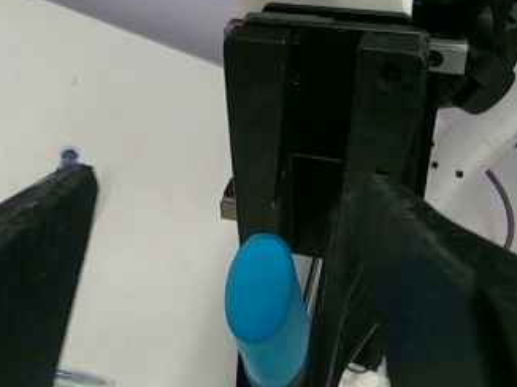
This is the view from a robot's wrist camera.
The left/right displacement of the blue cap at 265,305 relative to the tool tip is 0.4 inches to the right.
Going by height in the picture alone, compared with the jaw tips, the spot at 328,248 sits lower.
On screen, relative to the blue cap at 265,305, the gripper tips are higher.
